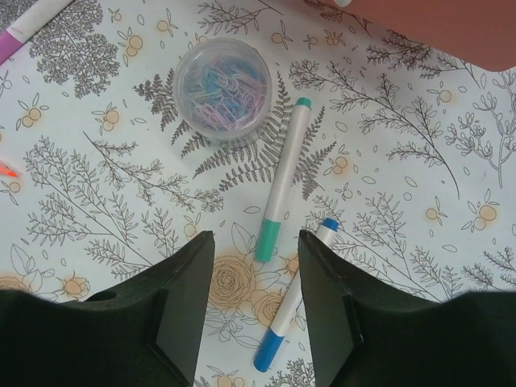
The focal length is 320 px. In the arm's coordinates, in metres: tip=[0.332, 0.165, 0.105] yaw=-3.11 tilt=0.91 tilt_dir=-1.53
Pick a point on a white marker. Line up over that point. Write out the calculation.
White marker: at (278, 197)
Where the gripper would land: (258, 227)
Gap right in the picture ≈ 0.015 m
Gap up in the picture ≈ 0.022 m
Picture right, in the arm's axes = (cos(yaw), sin(yaw)) = (cos(-3.11), sin(-3.11)) = (-1.000, -0.032)
Picture up, in the arm's axes = (-sin(yaw), cos(yaw)) = (0.032, -1.000)
Move = gap right × picture right + gap up × picture up = 0.015 × (-1.000, -0.032) + 0.022 × (0.032, -1.000) = (-0.014, -0.022) m
Goal = tip + move = (0.332, 0.165) + (-0.014, -0.022) = (0.318, 0.143) m
Length of the move = √((-0.014)² + (-0.022)²) = 0.026 m
Lined up before the move (within 0.02 m)? 0.026 ≥ 0.02, so no
